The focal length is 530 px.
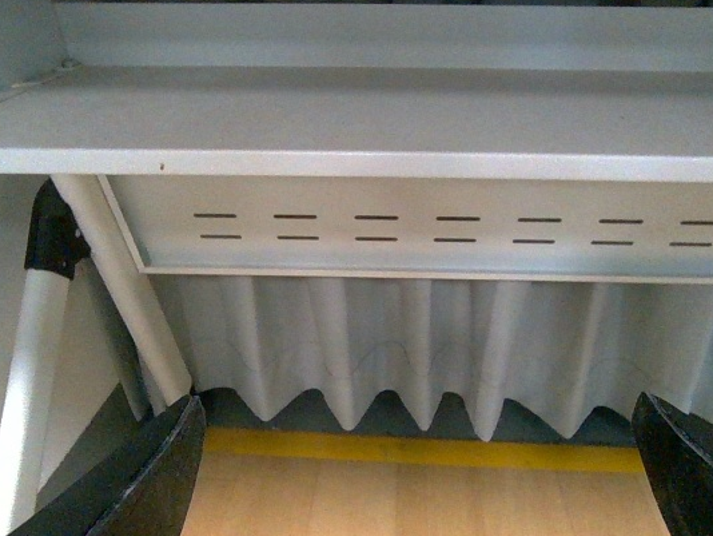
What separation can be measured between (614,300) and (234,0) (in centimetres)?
60.2

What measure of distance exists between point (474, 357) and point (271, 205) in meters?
0.37

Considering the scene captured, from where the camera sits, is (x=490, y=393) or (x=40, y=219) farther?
(x=490, y=393)

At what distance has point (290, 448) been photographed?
783mm

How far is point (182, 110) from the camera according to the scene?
45.0 centimetres

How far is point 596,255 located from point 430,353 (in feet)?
0.85

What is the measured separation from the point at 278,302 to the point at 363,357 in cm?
15.0

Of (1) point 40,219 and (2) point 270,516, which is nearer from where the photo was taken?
(1) point 40,219

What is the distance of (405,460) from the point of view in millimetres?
765

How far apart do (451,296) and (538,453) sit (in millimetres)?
272

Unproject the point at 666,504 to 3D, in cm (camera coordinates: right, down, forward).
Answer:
(5.2, 3.9, 8.6)

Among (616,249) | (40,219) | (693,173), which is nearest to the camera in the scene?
(693,173)

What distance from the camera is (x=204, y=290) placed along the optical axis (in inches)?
29.98

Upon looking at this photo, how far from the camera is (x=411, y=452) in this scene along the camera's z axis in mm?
775

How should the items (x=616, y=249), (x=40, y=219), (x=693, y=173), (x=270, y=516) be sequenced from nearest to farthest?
(x=693, y=173) < (x=40, y=219) < (x=616, y=249) < (x=270, y=516)

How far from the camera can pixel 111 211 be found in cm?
60.4

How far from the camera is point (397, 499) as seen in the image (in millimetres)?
724

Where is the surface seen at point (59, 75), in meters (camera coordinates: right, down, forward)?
(-0.302, -0.195, 0.548)

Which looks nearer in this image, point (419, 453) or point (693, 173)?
point (693, 173)

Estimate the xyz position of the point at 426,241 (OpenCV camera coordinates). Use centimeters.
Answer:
(8.3, -3.1, 63.1)

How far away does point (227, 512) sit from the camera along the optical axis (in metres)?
0.71

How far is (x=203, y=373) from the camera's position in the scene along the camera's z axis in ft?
2.75

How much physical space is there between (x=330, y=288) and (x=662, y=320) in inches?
17.65
